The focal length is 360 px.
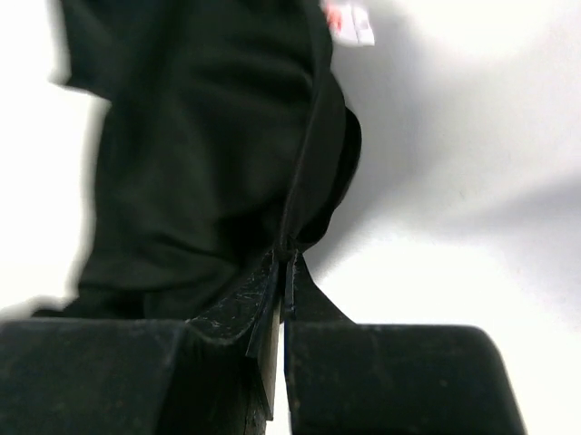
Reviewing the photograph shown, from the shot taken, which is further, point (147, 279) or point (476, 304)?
point (147, 279)

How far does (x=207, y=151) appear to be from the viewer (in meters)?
0.254

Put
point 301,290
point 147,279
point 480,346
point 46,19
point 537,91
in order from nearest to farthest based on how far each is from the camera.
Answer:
1. point 480,346
2. point 301,290
3. point 537,91
4. point 147,279
5. point 46,19

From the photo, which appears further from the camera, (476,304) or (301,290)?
(476,304)

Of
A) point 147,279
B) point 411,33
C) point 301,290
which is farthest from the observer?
point 147,279

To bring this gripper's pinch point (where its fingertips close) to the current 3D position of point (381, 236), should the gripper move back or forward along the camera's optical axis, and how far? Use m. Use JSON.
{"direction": "forward", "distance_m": 0.079}

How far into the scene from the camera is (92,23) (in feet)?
0.944

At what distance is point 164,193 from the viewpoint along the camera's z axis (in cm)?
27.4

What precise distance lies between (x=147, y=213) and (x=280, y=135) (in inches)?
5.08

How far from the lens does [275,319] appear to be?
99 millimetres

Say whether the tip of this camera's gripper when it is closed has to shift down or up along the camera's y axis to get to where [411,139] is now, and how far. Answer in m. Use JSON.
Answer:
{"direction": "up", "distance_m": 0.064}

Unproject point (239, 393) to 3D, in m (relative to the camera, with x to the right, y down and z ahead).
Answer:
(-0.010, 0.031, 0.061)

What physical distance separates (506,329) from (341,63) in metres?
0.187

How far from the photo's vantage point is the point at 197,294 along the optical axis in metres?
0.273

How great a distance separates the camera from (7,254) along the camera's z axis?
1.430ft

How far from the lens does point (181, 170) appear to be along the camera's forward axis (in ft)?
0.868

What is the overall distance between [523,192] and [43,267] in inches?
18.58

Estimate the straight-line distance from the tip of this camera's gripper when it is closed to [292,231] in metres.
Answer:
0.012

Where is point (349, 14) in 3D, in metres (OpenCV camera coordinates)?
(0.031, -0.122, 0.215)

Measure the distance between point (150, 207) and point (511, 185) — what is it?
0.817ft

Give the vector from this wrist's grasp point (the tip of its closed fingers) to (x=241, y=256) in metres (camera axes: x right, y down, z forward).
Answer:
(-0.036, 0.011, 0.108)

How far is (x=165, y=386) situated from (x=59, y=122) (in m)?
0.403

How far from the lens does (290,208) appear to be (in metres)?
0.148

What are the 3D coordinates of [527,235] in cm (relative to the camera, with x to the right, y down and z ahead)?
(12.5, 1.1, 19.3)

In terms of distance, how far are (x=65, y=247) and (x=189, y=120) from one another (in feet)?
0.766

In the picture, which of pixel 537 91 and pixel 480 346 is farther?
pixel 537 91

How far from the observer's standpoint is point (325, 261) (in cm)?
24.8
